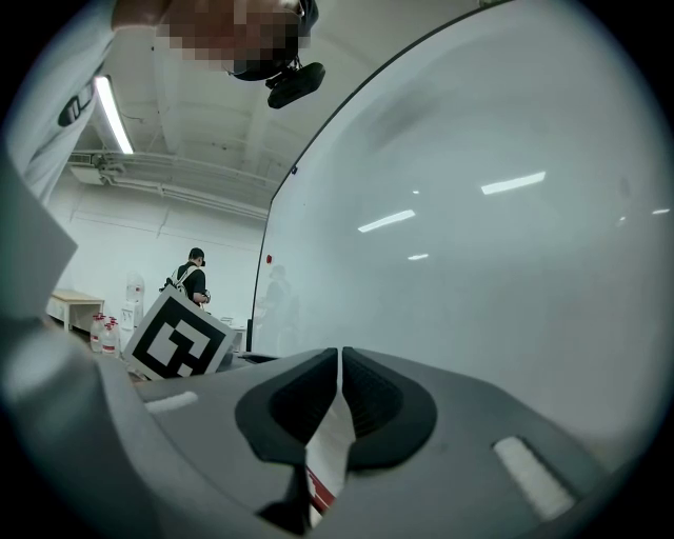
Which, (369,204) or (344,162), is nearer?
(369,204)

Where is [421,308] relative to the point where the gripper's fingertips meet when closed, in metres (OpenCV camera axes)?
(0.070, -0.022, 0.003)

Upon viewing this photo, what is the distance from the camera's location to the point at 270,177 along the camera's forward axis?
2843 millimetres

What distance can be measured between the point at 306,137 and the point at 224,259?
247.8cm

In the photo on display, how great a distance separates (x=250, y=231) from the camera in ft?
8.99

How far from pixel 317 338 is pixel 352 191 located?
0.21 m

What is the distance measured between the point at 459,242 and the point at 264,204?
327.2cm

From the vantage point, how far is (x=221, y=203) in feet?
7.37

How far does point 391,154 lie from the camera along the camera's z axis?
0.15 metres

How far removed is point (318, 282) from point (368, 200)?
132 mm

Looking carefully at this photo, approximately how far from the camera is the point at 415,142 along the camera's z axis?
0.423 ft

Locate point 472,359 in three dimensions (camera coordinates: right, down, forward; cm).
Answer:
(8.4, 5.7, 7.3)

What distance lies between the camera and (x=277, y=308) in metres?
0.36

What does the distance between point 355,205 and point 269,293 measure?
1.224 feet

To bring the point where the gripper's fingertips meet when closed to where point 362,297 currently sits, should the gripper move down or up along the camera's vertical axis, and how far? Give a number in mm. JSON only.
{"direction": "up", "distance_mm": 23}

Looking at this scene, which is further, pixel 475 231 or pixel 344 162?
pixel 344 162

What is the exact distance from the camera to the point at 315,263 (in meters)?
0.25

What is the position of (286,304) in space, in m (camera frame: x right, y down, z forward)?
(-0.107, 0.078, 0.321)

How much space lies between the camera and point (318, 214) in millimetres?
272

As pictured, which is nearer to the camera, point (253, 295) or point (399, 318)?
point (399, 318)

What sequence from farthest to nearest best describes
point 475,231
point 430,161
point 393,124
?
point 393,124 → point 430,161 → point 475,231

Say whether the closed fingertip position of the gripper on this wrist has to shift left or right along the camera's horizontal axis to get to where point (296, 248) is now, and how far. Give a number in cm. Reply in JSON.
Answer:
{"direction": "left", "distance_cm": 8.0}

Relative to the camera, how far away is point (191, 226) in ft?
7.10

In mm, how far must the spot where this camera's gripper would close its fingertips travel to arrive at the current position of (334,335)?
83

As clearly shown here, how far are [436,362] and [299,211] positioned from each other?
0.37 meters

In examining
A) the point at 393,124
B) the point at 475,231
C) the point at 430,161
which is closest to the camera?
the point at 475,231

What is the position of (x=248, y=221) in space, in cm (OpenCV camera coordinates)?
(-171.2, -88.3, 273.9)
